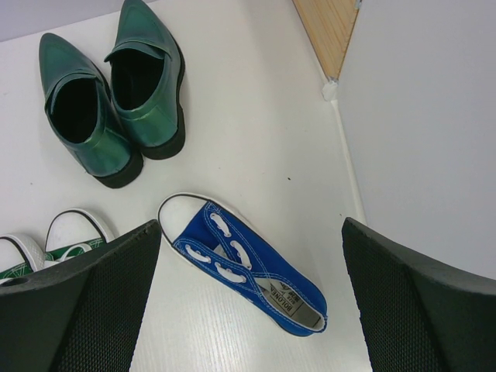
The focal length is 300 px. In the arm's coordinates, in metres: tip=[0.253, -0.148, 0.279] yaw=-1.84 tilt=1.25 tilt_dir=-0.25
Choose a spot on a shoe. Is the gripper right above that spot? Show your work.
Shoe: pixel (211, 235)
Spot straight below the gripper: (261, 271)
Offset right in the picture ≈ -0.063 m
Offset up in the picture ≈ 0.045 m
Picture right, in the arm's axes = (cos(yaw), sin(yaw)) = (cos(-1.84), sin(-1.84)) = (-0.266, -0.964)
Picture up, in the arm's axes = (-sin(yaw), cos(yaw)) = (0.964, -0.266)
Move = offset right × picture right + offset up × picture up = -0.063 × (-0.266, -0.964) + 0.045 × (0.964, -0.266) = (0.060, 0.049) m
Goal = tip + move = (0.253, -0.148) + (0.060, 0.049) = (0.313, -0.099) m
Length of the move = √(0.060² + 0.049²) = 0.077 m
Lined up (within 0.02 m)? 0.077 ≥ 0.02, so no
